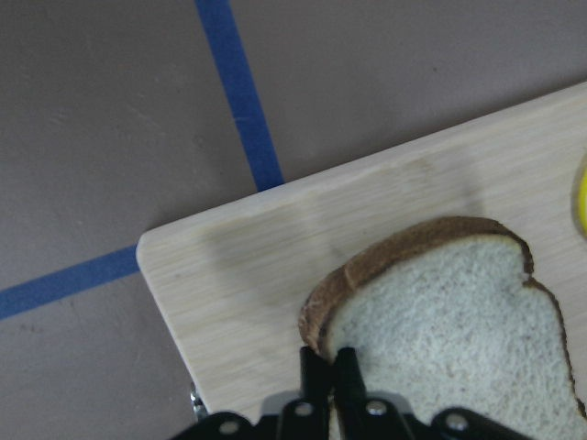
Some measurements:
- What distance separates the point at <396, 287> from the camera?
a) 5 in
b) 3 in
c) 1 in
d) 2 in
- a) 5 in
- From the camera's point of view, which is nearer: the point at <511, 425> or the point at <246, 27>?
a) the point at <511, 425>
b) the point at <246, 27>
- b) the point at <246, 27>
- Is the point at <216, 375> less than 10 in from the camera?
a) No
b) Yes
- b) Yes
